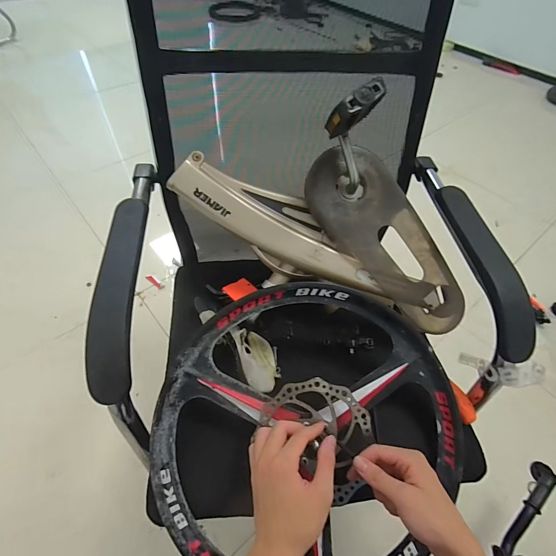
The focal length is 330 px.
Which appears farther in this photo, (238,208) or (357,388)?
(238,208)

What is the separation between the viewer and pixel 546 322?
1109mm

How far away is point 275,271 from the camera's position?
0.55 m

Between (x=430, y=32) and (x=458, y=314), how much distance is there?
0.43 m

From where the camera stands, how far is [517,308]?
1.339 feet

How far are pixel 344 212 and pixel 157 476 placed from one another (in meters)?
0.45

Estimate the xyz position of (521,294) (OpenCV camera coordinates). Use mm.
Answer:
(307, 21, 414)

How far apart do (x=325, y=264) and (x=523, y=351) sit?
28.2 centimetres

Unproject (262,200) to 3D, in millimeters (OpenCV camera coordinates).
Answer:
(-26, -127, 537)

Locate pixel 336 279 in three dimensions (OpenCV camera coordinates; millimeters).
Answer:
(95, 2, 531)

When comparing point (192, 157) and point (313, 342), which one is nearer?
point (192, 157)

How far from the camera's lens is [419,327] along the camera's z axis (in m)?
0.53

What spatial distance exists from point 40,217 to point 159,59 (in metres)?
1.26

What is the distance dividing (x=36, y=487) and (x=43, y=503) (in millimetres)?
46

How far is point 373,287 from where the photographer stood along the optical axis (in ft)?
1.72

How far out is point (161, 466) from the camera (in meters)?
0.42

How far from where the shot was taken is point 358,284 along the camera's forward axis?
0.53 metres

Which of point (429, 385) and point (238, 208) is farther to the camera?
point (238, 208)

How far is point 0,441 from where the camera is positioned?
87.3 cm

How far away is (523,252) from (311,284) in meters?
1.34

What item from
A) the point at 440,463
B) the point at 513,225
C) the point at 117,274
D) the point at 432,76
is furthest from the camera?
the point at 513,225

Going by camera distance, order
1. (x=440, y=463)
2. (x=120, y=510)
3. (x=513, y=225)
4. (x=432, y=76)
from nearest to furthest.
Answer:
(x=440, y=463), (x=432, y=76), (x=120, y=510), (x=513, y=225)

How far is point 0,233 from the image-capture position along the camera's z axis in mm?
1351
